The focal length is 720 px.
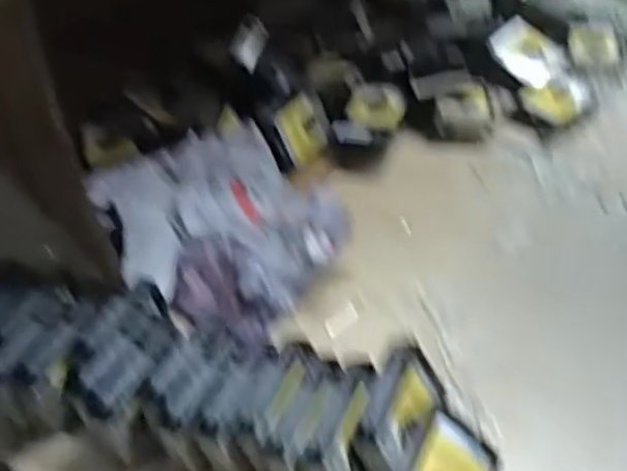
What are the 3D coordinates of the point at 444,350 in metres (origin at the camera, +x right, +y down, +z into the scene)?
(0.093, 0.079, 0.515)

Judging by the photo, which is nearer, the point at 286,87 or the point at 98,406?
the point at 98,406

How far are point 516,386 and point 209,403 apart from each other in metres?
0.201

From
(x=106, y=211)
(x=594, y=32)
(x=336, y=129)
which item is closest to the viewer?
(x=106, y=211)

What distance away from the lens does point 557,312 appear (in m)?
0.514

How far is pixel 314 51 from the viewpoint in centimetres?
74.3

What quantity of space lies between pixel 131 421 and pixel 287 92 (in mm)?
337

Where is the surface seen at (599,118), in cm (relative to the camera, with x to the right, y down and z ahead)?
(27.4, -11.3, 67.2)

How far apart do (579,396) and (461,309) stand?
104 millimetres

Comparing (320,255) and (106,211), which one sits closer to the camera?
(320,255)

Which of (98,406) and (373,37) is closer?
(98,406)

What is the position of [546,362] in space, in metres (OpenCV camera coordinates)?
(0.158, 0.084, 0.492)

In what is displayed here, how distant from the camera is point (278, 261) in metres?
0.559

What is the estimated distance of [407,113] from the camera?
682mm

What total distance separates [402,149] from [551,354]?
0.250 m

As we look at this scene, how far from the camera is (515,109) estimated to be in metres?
0.692

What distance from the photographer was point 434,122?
668 millimetres

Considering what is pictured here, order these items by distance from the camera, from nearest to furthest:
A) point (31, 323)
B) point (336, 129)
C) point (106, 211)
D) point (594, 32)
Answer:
point (31, 323) < point (106, 211) < point (336, 129) < point (594, 32)

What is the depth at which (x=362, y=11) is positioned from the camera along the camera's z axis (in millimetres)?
738

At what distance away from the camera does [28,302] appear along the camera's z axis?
0.516 m

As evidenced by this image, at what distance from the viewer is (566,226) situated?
0.570 metres

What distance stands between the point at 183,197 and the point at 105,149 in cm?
10.2

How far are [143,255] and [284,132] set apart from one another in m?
0.167
